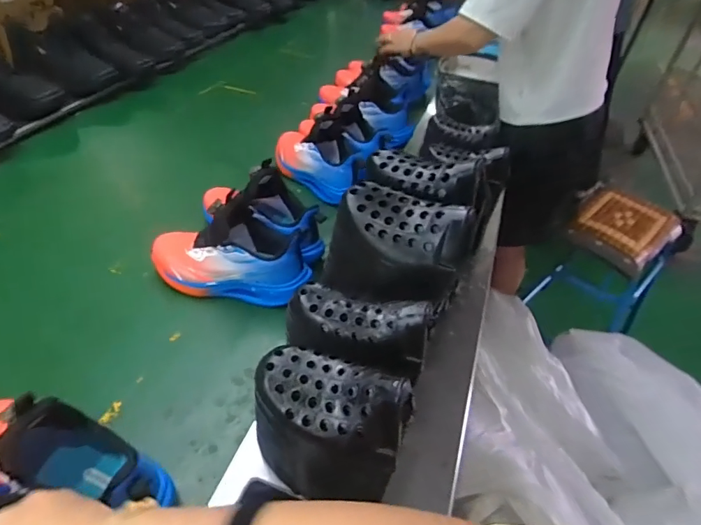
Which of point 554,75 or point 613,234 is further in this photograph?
point 613,234

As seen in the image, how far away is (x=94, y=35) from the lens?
4.200ft

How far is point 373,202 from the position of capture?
52.6 cm

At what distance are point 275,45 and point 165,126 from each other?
2.417 feet

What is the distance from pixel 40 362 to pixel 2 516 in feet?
1.062

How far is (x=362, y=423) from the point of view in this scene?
394mm

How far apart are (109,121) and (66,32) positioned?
11.17 inches

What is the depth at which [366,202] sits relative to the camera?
0.528 metres

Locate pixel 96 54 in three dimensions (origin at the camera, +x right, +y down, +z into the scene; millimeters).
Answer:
(-694, -566, 1247)

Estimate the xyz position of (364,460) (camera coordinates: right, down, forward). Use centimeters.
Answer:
(1.2, 17.2, 39.8)

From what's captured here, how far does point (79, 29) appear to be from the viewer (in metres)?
1.269

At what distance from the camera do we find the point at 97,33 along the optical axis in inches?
50.67

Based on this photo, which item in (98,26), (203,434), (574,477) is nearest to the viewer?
(203,434)

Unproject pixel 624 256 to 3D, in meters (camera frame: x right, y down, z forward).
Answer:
(0.796, -0.017, 1.329)

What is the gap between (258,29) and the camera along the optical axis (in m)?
1.826

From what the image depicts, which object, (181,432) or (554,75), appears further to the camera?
(554,75)

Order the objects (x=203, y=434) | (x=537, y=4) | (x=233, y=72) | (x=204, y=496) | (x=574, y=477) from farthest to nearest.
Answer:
(x=233, y=72) → (x=537, y=4) → (x=574, y=477) → (x=203, y=434) → (x=204, y=496)

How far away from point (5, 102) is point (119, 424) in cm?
89.8

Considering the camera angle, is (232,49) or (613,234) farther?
(232,49)

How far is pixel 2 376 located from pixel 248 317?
1.047ft

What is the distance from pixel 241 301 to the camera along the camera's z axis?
2.338 feet

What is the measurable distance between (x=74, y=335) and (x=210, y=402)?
23.6 cm

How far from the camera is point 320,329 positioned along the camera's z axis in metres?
0.452
